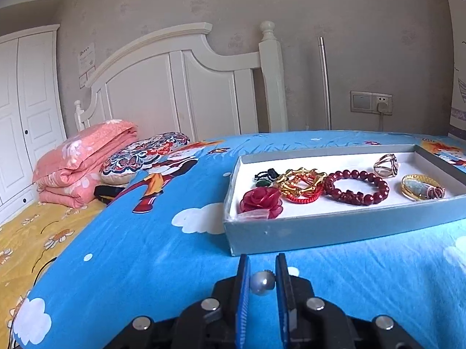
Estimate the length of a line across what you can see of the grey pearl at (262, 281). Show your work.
True size ≈ 1.4 cm
Endpoints: (262, 270), (262, 295)
Size in the image = 295 − 270 = 25 px
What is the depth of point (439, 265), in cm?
13.6
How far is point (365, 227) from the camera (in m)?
0.170
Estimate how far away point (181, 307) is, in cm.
13.8
